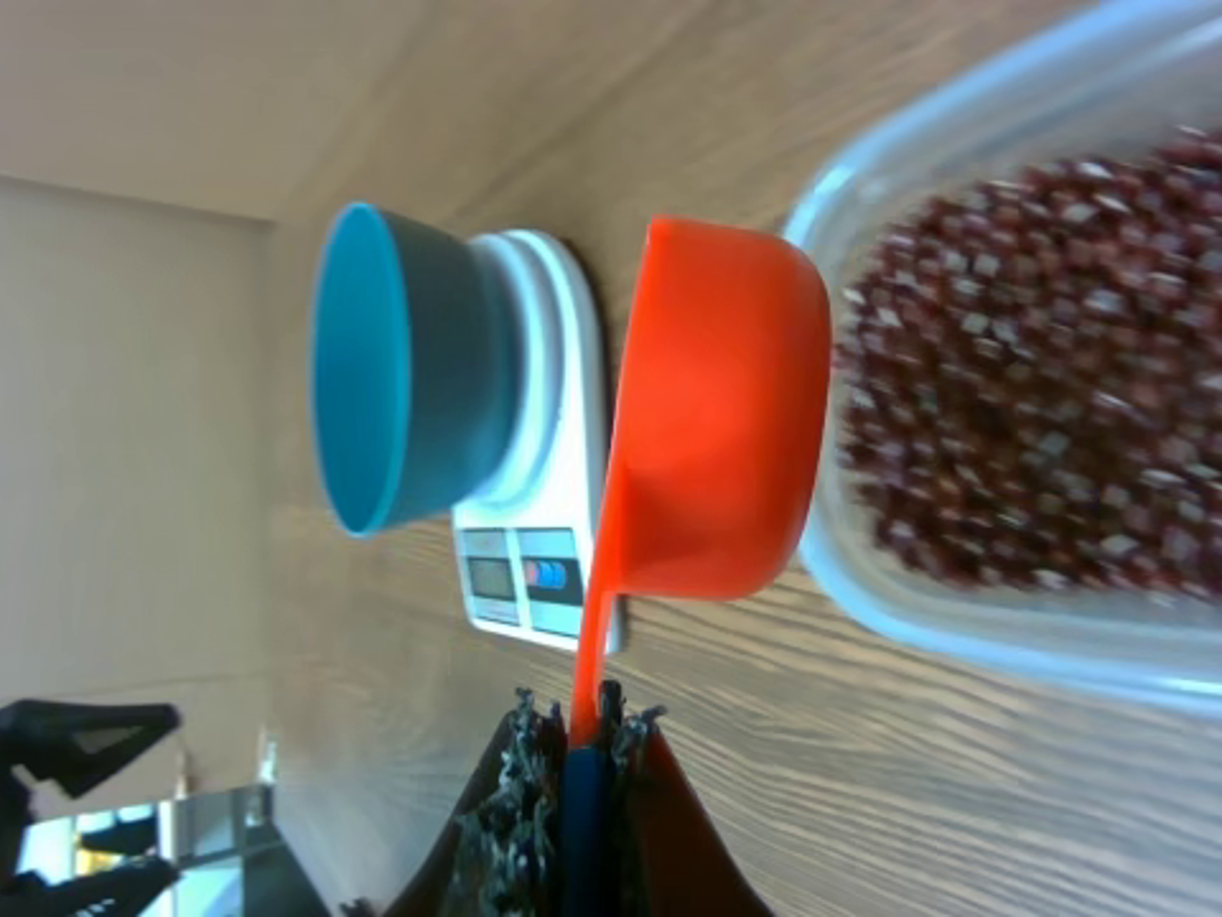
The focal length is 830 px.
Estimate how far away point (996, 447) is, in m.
0.184
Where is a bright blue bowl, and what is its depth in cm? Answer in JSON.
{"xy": [416, 368], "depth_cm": 34.7}
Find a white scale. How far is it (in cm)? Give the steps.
Location: (528, 518)
Edges: (519, 635), (545, 236)
Apparent size = sqrt((545 - 519)**2 + (635 - 236)**2) = 400 px
True size ~ 21.4 cm
Depth = focal length * true size / apparent size = 830 * 21.4 / 400 = 44.4 cm
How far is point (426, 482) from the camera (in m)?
0.377
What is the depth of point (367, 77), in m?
0.714
